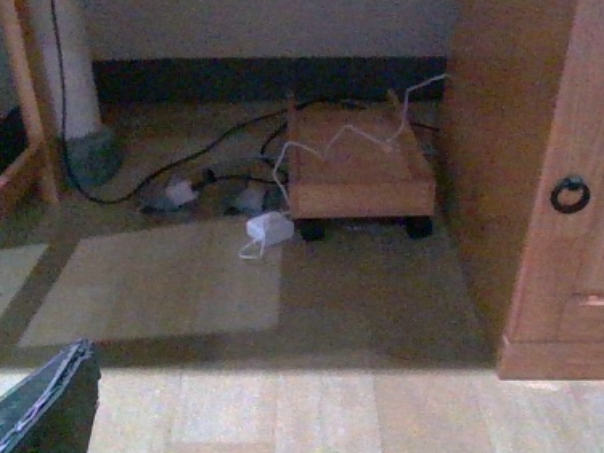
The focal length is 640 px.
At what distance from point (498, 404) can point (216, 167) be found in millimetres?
797

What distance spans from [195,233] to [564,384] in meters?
0.657

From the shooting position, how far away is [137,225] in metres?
1.184

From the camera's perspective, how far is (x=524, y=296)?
76.6 centimetres

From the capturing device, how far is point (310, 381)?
852mm

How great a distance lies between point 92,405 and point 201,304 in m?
0.904

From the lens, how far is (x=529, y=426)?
782mm

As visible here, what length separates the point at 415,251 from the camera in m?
1.103

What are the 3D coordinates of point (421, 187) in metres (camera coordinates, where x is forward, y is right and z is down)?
(1.103, 0.206, -0.068)

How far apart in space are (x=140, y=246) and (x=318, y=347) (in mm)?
402

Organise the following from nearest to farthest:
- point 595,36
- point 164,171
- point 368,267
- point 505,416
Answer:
point 595,36 < point 505,416 < point 368,267 < point 164,171

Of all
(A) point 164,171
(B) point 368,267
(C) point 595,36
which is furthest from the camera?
(A) point 164,171

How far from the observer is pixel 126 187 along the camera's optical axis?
1.316m

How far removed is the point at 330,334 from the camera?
3.045ft

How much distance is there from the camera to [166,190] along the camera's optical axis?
1255mm

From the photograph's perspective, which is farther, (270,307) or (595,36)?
(270,307)

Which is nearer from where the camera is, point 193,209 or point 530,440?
point 530,440

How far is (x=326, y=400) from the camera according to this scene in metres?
0.824

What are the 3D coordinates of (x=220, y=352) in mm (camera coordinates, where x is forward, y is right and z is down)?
(901, -114, 177)

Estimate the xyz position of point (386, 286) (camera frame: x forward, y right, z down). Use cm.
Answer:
(102.1, 13.4, 9.6)

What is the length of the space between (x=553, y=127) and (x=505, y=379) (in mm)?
359

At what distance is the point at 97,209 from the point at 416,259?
2.023ft

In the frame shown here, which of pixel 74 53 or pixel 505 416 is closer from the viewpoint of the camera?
pixel 505 416
